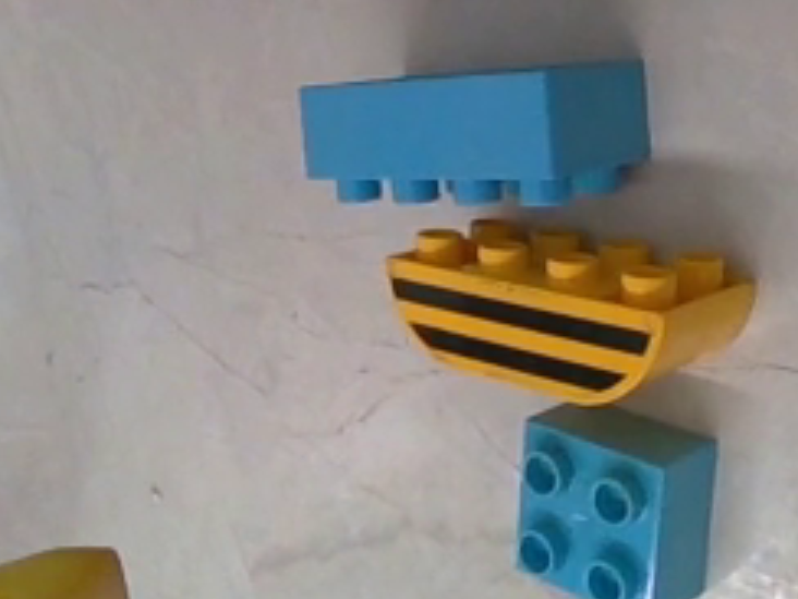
If the wrist camera were aimed at the small blue brick near (619, 508), which way should it pan to aim at the long blue brick near (482, 132), right or left? left
If this picture were rotated 180 degrees, would the small blue brick near (619, 508) end up to the right or left of the long blue brick near (482, 132)? left
Could the gripper sweep through the whole left half of the photo and hit the yellow black-striped brick near (564, 306)? no
